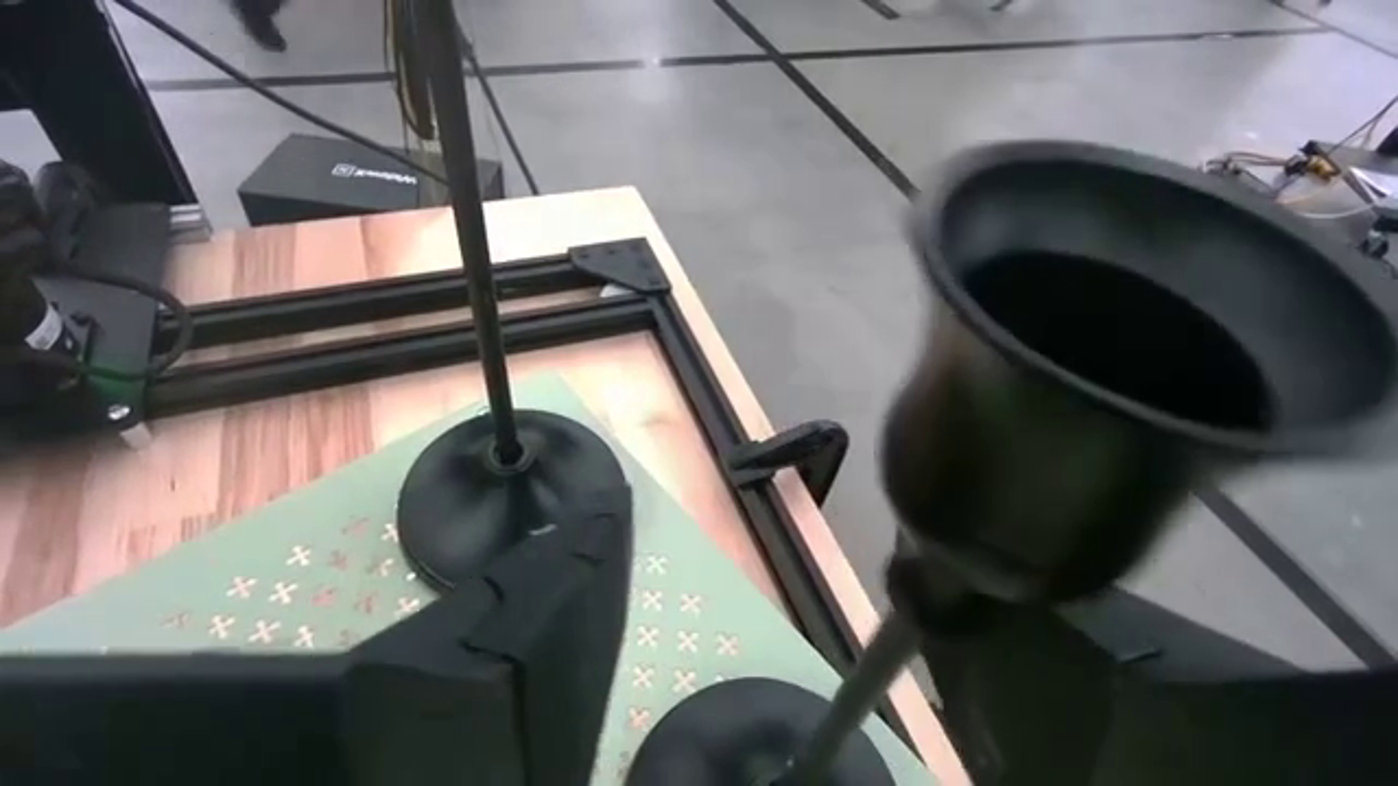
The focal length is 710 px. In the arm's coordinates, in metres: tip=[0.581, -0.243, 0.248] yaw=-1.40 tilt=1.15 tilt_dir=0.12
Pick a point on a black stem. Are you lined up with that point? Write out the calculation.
Black stem: pixel (453, 84)
Going straight down, the gripper lands at: (701, 730)
Offset right in the image ~ -0.058 m
Offset up in the image ~ 0.059 m
Image right, in the arm's axes = (cos(yaw), sin(yaw)) = (cos(-1.40), sin(-1.40)) = (0.170, -0.985)
Image up, in the arm's axes = (-sin(yaw), cos(yaw)) = (0.985, 0.170)
Move = offset right * image right + offset up * image up = -0.058 * (0.170, -0.985) + 0.059 * (0.985, 0.170) = (0.048, 0.067) m
Goal = tip + move = (0.581, -0.243) + (0.048, 0.067) = (0.629, -0.176) m
Distance to move = sqrt(0.048**2 + 0.067**2) = 0.082 m
Lined up (within 0.02 m)? 0.082 >= 0.02, so no
